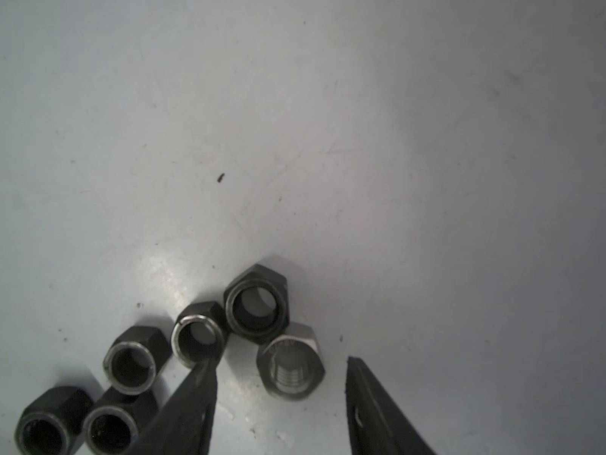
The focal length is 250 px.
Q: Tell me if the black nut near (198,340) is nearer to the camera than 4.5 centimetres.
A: no
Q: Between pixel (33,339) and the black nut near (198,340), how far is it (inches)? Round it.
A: ~3 inches
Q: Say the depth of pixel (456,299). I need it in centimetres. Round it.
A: ~11 centimetres
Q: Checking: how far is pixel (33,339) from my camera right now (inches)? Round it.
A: ~4 inches
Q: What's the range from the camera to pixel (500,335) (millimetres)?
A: ~109 millimetres
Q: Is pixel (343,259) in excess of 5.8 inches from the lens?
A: no
